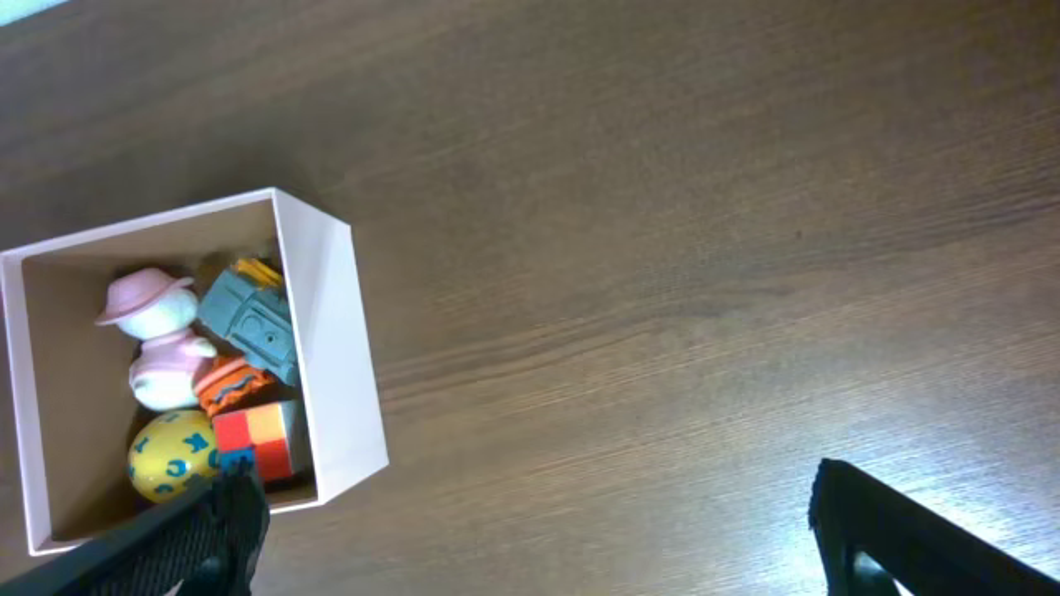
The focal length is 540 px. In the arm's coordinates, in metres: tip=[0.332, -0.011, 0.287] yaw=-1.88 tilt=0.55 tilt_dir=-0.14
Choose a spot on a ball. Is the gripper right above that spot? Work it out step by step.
Ball: at (174, 457)
Where the gripper would land: (568, 389)
Offset right in the picture ≈ -0.259 m
Offset up in the picture ≈ -0.045 m
Picture right, in the arm's axes = (cos(yaw), sin(yaw)) = (cos(-1.88), sin(-1.88)) = (-0.304, -0.953)
Picture up, in the arm's axes = (-sin(yaw), cos(yaw)) = (0.953, -0.304)
Move = offset right × picture right + offset up × picture up = -0.259 × (-0.304, -0.953) + (-0.045) × (0.953, -0.304) = (0.036, 0.261) m
New position = tip + move = (0.332, -0.011) + (0.036, 0.261) = (0.368, 0.250) m
Length of the move = √(0.036² + 0.261²) = 0.263 m
Lined up (within 0.02 m)? 0.263 ≥ 0.02, so no
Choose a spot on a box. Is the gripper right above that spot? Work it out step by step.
Box: at (78, 414)
Where the gripper would land: (568, 389)
Offset right in the picture ≈ -0.328 m
Offset up in the picture ≈ -0.018 m
Picture right, in the arm's axes = (cos(yaw), sin(yaw)) = (cos(-1.88), sin(-1.88)) = (-0.304, -0.953)
Picture up, in the arm's axes = (-sin(yaw), cos(yaw)) = (0.953, -0.304)
Move = offset right × picture right + offset up × picture up = -0.328 × (-0.304, -0.953) + (-0.018) × (0.953, -0.304) = (0.083, 0.318) m
New position = tip + move = (0.332, -0.011) + (0.083, 0.318) = (0.415, 0.307) m
Length of the move = √(0.083² + 0.318²) = 0.329 m
Lined up (within 0.02 m)? 0.329 ≥ 0.02, so no
